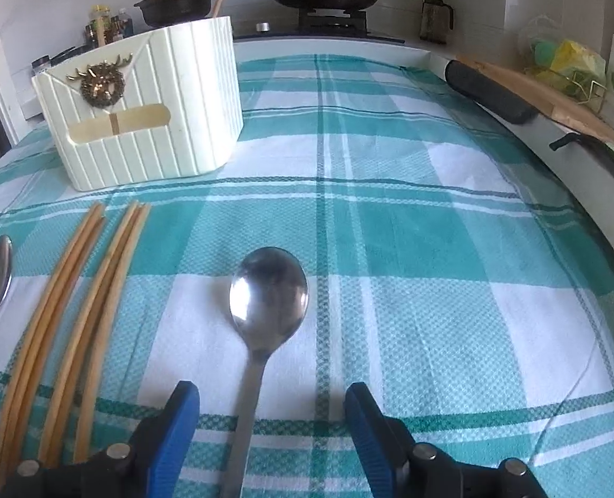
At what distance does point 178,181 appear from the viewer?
24.4 cm

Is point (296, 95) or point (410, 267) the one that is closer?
point (410, 267)

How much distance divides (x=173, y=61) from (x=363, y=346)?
0.691 ft

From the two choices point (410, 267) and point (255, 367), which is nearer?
point (255, 367)

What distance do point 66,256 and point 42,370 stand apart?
8.9cm

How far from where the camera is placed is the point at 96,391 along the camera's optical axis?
0.11 meters

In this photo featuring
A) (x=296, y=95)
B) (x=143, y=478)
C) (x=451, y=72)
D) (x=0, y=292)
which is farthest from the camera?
(x=451, y=72)

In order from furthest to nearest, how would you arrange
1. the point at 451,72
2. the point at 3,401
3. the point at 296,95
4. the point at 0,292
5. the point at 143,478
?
the point at 451,72 → the point at 296,95 → the point at 0,292 → the point at 3,401 → the point at 143,478

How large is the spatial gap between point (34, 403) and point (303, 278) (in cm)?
14.8

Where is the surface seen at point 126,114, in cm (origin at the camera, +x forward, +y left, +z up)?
(20.3, 13.0, 10.8)

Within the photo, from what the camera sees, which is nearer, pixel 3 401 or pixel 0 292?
pixel 3 401

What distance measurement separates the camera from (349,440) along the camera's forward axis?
0.346ft

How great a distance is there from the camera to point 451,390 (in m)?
0.12

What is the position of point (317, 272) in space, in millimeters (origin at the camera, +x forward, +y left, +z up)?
(169, -5, -12)

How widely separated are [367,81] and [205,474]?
546mm

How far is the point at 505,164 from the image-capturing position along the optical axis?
283 mm

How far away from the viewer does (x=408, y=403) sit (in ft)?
0.38

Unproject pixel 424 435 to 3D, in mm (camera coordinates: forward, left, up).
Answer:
(106, -49, -71)

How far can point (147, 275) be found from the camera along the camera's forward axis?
167mm

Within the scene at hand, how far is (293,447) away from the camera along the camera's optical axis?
104 millimetres

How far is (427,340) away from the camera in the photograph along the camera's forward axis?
138mm

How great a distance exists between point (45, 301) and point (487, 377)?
0.24 metres

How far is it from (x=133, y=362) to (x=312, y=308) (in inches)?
3.50
